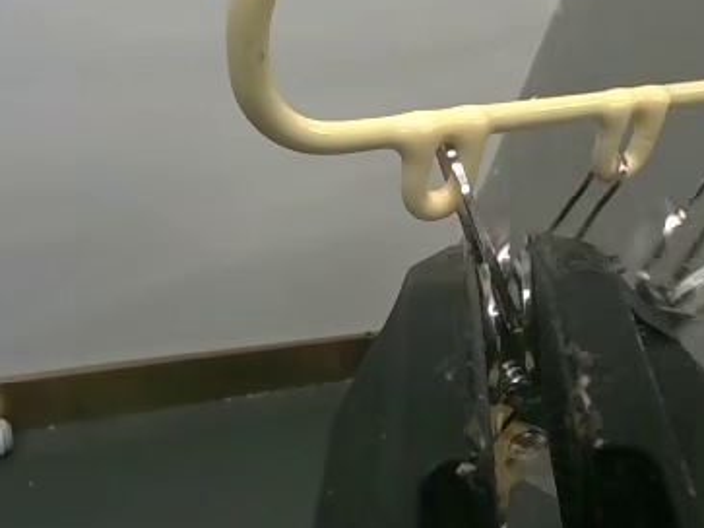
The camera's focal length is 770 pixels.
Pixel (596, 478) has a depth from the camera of 63 mm.
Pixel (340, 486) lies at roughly 66 mm from the camera.
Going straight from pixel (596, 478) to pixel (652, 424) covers 7 mm.
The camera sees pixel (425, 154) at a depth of 115 mm.
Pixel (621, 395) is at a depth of 66 mm.
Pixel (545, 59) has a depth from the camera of 1008 mm.
